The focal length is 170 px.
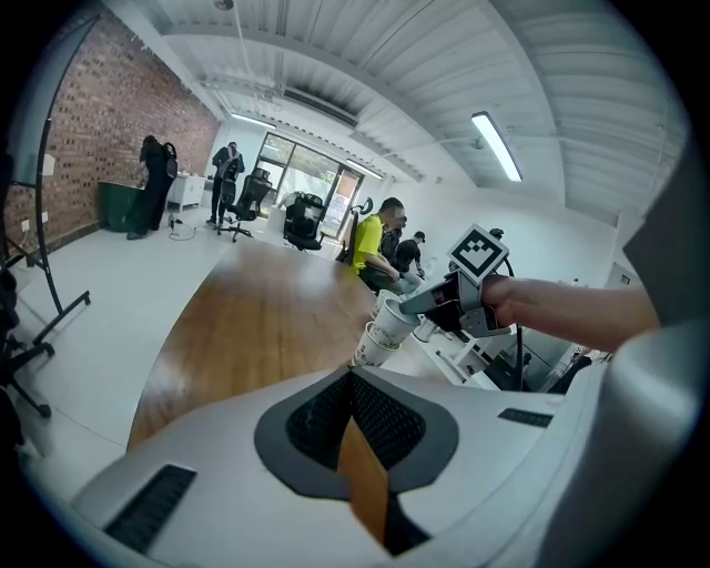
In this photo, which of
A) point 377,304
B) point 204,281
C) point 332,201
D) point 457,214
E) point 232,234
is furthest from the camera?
point 332,201

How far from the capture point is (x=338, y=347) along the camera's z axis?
13.72 inches

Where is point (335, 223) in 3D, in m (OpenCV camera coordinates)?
(-0.533, -1.884, 5.417)

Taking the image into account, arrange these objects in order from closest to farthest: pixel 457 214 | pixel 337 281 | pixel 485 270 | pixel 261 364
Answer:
pixel 485 270 → pixel 261 364 → pixel 337 281 → pixel 457 214

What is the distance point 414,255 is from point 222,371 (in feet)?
9.95

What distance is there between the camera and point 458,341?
2.50m

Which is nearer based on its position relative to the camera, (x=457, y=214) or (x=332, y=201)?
(x=457, y=214)

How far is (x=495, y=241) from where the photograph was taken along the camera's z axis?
184 millimetres

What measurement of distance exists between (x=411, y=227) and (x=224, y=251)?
4132 mm

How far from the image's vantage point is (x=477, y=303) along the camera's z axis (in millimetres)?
196

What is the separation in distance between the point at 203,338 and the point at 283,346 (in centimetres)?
14.0

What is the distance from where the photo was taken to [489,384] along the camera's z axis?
1196 mm

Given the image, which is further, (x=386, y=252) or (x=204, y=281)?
(x=386, y=252)

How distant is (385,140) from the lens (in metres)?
3.10

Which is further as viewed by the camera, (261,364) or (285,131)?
(285,131)

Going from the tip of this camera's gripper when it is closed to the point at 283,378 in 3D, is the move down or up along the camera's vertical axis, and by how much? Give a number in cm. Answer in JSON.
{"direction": "down", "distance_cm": 10.2}

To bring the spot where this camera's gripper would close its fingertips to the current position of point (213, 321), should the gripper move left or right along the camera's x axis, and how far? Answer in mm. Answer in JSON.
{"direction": "left", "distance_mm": 263}

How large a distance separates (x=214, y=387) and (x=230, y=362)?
4.9 centimetres

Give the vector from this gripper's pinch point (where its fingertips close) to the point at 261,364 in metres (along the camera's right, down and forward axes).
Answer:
(-0.153, 0.083, 0.124)

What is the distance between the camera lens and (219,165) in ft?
7.26

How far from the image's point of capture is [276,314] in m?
0.36

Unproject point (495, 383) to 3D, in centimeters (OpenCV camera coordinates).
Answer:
(147.2, 106.2, 123.9)

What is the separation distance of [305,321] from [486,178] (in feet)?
13.84

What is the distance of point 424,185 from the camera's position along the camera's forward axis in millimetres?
4093

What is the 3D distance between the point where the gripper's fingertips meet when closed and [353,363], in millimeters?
242

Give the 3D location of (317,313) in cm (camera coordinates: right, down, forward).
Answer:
(-8.9, 8.8, 43.0)

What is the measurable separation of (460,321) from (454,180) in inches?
182.19
